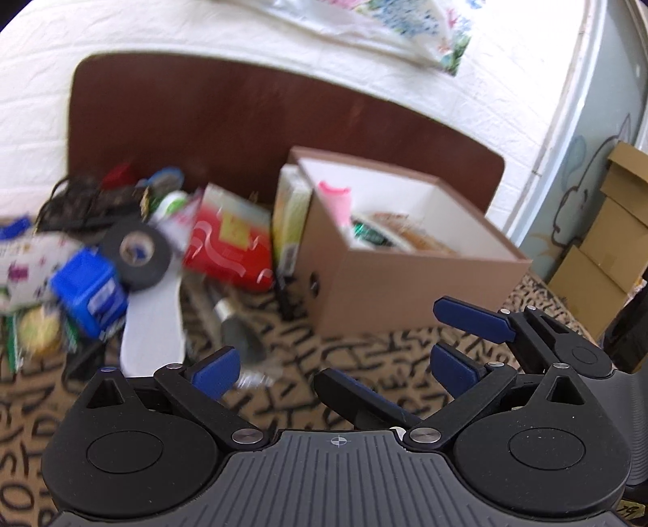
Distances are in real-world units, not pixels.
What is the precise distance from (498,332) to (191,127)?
17.29 inches

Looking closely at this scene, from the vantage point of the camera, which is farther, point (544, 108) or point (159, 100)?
point (544, 108)

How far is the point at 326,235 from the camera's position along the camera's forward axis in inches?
11.26

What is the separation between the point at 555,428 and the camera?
0.052 m

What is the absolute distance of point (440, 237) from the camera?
0.546 meters

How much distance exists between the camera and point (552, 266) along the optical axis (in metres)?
1.111

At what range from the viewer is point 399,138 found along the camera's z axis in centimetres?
48.4

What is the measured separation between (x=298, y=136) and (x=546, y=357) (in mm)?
428

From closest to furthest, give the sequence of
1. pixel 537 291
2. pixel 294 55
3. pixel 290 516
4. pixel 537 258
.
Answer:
pixel 290 516, pixel 294 55, pixel 537 291, pixel 537 258

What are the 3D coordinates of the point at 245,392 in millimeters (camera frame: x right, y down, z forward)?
(-75, 96, 230)

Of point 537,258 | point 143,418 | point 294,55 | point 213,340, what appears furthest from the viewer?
point 537,258

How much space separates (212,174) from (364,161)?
24.6 centimetres

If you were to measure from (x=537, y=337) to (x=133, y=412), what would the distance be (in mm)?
189

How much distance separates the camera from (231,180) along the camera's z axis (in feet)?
1.416

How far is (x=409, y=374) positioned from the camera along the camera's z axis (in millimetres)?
302

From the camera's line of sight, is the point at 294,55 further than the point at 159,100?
Yes

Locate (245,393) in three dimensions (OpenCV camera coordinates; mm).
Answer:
(-75, 97, 229)

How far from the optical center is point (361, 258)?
0.829 feet

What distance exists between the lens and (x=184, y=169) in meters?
0.392

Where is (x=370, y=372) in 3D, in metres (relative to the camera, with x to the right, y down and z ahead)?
(0.034, 0.097, 0.292)

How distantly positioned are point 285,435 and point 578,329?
72.5 cm

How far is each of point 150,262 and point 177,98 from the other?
0.802ft
